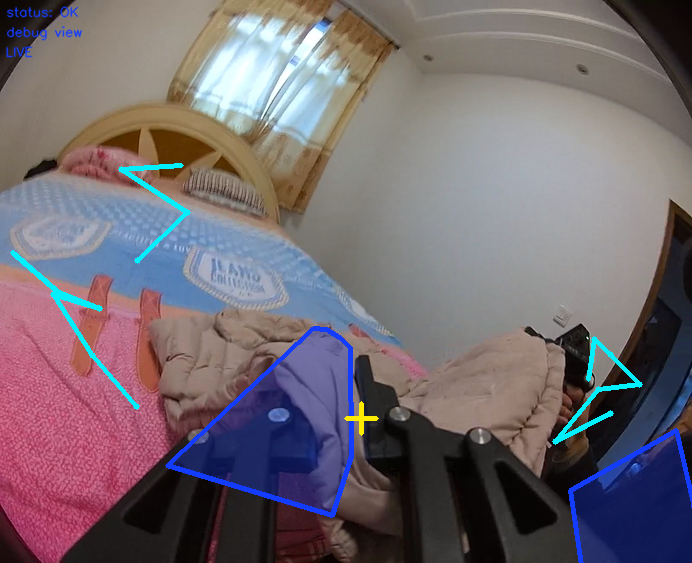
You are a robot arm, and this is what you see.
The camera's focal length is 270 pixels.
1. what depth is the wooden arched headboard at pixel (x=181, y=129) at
About 1.31 m.
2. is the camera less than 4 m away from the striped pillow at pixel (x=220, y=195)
Yep.
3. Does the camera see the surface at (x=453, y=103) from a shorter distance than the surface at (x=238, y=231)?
Nope.
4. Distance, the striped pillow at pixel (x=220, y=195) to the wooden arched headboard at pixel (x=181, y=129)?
About 0.61 m.
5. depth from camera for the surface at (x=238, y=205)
About 1.55 m.
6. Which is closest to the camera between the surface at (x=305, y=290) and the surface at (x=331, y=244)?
The surface at (x=305, y=290).
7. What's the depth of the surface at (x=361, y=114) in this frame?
About 1.95 m.
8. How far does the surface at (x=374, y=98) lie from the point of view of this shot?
About 1.91 m.
